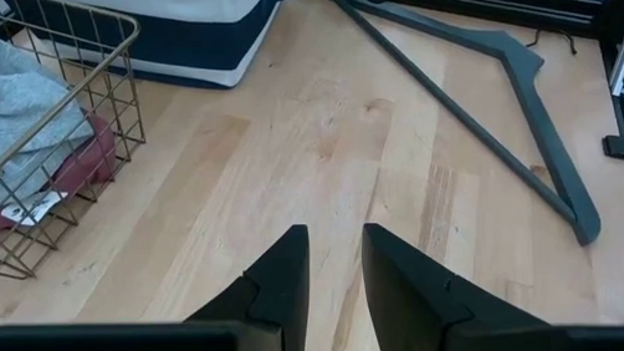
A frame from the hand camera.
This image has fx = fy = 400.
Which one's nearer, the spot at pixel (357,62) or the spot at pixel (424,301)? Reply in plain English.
That would be the spot at pixel (424,301).

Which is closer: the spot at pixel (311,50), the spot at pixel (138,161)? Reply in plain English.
The closer one is the spot at pixel (138,161).

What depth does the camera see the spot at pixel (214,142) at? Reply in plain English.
Close to 404 mm.

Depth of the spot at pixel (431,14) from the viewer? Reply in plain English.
Its depth is about 566 mm.

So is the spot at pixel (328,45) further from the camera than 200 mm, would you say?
yep

